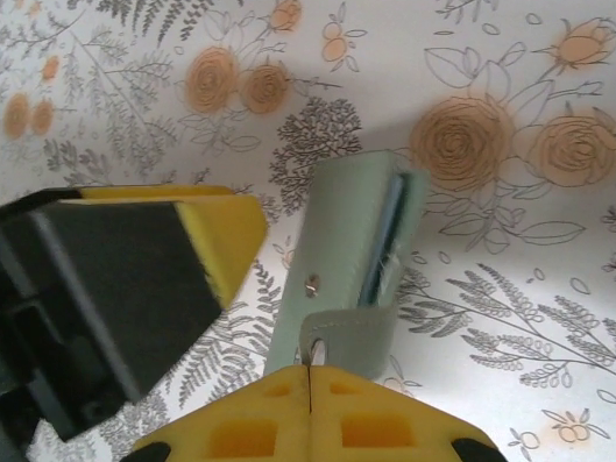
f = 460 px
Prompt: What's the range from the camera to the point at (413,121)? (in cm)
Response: 19.4 centimetres

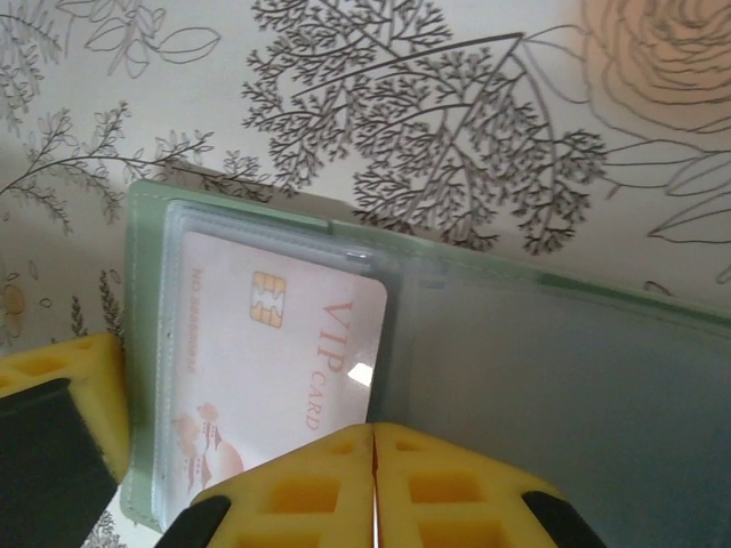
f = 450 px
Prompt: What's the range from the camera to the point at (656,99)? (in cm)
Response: 7.3 centimetres

